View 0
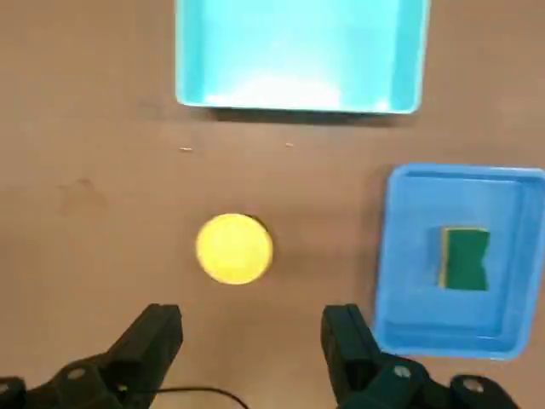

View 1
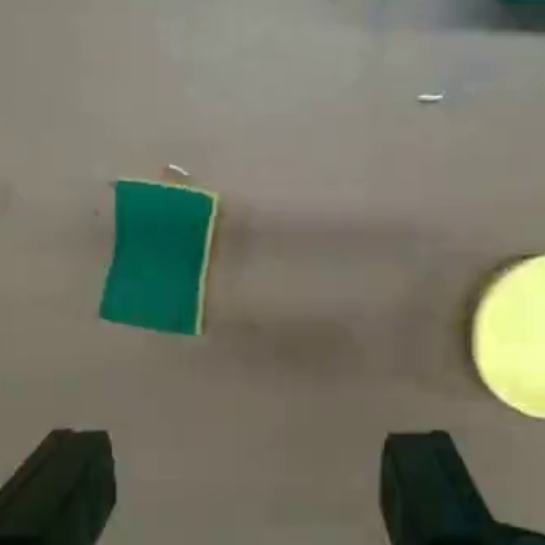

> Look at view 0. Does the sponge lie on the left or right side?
right
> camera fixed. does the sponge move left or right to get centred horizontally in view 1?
right
